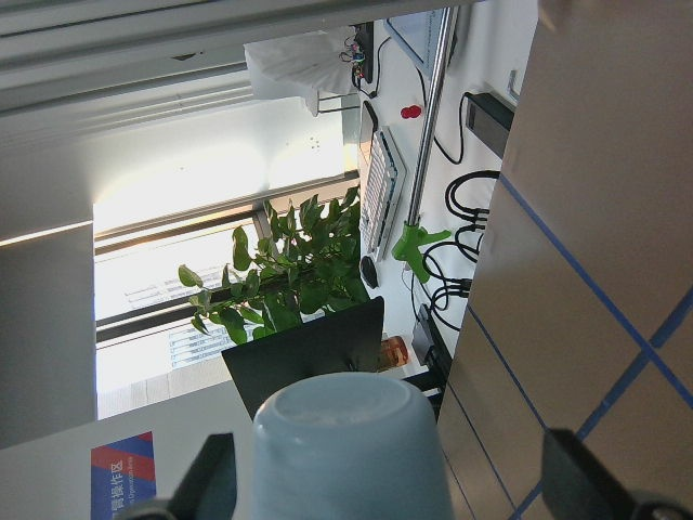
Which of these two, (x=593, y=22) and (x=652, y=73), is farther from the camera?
(x=593, y=22)

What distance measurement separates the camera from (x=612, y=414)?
1.568 feet

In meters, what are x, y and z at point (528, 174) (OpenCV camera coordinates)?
(0.179, -0.085, 0.502)

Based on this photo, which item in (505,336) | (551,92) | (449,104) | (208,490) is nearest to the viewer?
(208,490)

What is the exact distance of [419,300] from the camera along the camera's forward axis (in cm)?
118.3

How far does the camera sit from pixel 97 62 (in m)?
0.311

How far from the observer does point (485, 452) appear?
0.828 metres

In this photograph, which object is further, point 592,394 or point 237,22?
point 592,394

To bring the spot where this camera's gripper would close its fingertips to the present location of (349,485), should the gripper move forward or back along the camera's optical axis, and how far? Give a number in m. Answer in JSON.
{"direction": "back", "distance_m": 0.023}

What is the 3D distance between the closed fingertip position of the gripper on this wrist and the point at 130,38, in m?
0.288

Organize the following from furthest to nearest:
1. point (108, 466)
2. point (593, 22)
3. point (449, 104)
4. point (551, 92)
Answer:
point (108, 466) → point (449, 104) → point (551, 92) → point (593, 22)

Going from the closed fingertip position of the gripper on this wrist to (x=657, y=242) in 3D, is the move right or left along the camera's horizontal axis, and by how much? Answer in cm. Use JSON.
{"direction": "right", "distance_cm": 21.7}

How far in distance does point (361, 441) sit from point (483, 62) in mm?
635

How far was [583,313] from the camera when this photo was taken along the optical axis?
480mm

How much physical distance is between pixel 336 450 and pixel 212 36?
281mm

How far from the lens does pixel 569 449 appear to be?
0.130 meters

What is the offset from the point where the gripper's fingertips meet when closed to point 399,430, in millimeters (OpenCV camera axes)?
(3, -8, -13)

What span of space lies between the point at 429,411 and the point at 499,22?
22.86 inches

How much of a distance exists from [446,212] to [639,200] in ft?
1.779

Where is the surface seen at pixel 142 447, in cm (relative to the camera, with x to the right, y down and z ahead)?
(-101.0, 91.9, 246.1)

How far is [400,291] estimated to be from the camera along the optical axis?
1.317m

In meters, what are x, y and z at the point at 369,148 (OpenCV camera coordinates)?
(0.051, -0.271, 1.229)

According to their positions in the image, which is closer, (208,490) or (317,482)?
(208,490)

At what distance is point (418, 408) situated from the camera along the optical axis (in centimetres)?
15.5

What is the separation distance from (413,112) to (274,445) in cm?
81.9

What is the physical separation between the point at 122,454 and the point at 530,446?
2.330m

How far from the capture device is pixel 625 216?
15.56 inches
